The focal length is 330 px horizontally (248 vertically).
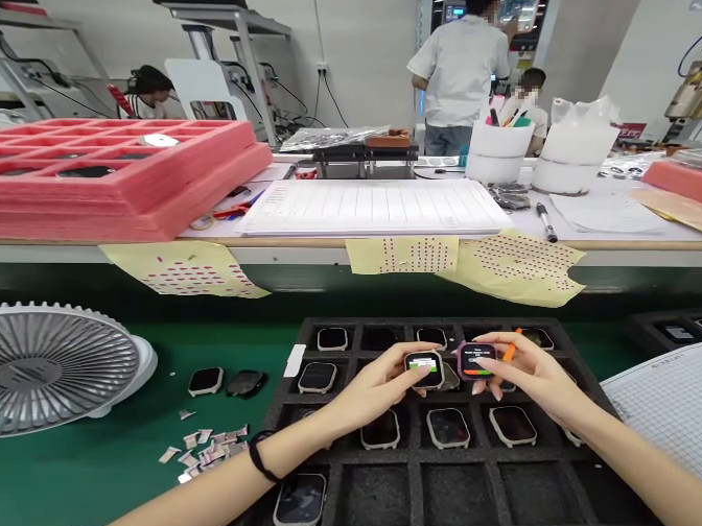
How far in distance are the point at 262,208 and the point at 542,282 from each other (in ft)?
1.20

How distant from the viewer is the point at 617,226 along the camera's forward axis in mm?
354

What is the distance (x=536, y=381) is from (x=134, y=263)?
46.3 centimetres

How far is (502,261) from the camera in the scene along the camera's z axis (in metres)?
0.37

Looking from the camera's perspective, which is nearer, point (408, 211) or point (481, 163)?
point (408, 211)

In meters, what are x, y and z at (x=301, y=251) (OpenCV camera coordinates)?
(-0.054, -0.016, 0.394)

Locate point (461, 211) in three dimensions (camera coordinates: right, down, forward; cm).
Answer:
(13.6, -8.4, 40.5)

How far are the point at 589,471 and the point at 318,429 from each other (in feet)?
0.81

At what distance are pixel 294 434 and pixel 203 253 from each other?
270 mm

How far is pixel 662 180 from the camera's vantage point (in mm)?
481

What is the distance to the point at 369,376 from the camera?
11.70 inches

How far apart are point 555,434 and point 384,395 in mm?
186

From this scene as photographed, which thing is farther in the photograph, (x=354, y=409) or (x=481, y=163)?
(x=481, y=163)

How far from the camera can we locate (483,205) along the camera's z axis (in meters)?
0.42

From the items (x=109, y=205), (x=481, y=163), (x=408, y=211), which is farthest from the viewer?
(x=481, y=163)

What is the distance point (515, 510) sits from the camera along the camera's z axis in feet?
0.76

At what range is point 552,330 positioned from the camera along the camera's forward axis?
1.367ft

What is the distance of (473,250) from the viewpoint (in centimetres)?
36.5

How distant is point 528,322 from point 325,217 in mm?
330

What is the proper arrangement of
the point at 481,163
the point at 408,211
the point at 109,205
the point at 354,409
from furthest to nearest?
the point at 481,163 → the point at 408,211 → the point at 109,205 → the point at 354,409

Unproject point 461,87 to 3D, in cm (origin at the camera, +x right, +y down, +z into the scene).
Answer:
(62.5, -129.4, 195.4)

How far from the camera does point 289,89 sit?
293.4 centimetres

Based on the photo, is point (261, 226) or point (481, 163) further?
point (481, 163)
